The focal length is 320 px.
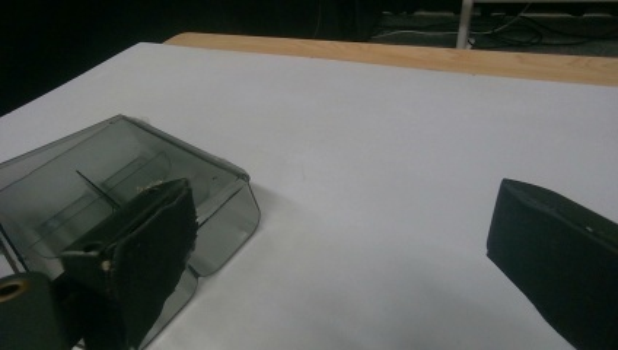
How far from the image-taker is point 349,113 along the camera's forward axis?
1.055 feet

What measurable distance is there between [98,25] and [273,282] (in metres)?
0.88

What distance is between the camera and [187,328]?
0.19 meters

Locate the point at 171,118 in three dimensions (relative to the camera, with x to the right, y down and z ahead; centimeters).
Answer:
(-16.4, -6.8, 37.8)

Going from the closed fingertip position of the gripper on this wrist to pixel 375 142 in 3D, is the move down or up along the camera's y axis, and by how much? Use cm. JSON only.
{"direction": "up", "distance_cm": 3.8}

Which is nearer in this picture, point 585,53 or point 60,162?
point 60,162

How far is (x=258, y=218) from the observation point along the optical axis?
240 mm

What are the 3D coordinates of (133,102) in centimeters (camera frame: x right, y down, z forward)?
(-23.7, -9.9, 42.8)

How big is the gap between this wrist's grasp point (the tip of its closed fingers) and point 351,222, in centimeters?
11.9

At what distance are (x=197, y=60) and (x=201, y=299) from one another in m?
0.40

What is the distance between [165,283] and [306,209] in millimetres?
175

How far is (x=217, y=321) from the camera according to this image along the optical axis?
0.19 metres

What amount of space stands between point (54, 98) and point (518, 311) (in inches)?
24.69

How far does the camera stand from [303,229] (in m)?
0.23

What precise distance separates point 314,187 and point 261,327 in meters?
0.11

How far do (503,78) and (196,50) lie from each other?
1.476ft

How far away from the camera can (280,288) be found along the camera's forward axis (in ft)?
0.66

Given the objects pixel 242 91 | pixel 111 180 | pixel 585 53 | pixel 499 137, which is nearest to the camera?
pixel 499 137

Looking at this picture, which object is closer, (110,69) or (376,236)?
(376,236)

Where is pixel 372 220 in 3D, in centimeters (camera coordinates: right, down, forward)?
(4.6, 3.2, 22.4)

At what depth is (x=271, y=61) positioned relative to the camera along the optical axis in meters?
0.44

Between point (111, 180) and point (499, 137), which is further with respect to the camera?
point (111, 180)

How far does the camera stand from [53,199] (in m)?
0.28

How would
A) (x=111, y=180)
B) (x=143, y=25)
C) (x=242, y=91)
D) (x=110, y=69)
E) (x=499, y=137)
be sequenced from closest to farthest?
(x=499, y=137), (x=111, y=180), (x=242, y=91), (x=110, y=69), (x=143, y=25)

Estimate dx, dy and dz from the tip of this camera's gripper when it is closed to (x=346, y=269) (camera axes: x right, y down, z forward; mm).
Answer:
(15, 51, 89)

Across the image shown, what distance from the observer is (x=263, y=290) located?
0.659 ft

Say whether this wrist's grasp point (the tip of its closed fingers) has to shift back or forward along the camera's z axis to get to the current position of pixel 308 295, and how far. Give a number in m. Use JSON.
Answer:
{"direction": "forward", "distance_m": 0.081}
